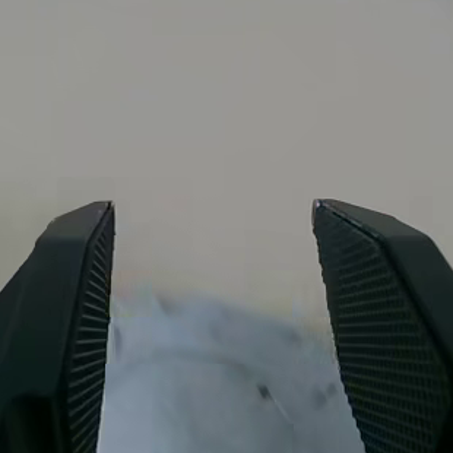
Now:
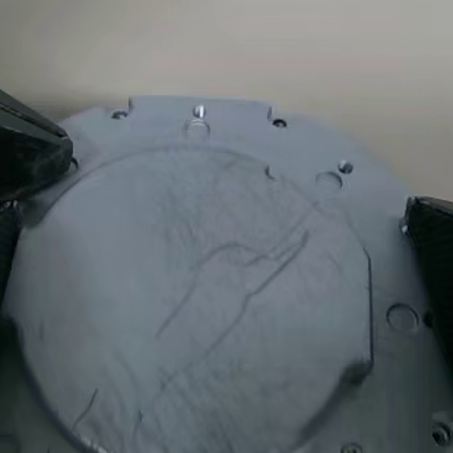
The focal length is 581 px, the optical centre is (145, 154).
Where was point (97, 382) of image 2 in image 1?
out of view
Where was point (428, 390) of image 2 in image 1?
out of view
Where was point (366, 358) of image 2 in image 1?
out of view
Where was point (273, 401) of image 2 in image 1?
out of view
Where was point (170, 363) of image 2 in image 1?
out of view
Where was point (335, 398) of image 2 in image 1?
out of view
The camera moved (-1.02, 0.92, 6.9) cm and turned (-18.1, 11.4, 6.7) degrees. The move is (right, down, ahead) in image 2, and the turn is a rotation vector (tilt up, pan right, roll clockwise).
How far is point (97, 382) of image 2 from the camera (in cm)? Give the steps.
Match in image 1: out of view, so can't triangulate
Depth by eye ≈ 8.0 cm
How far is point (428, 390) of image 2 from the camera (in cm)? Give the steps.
Match in image 1: out of view, so can't triangulate
Depth by eye ≈ 8.0 cm
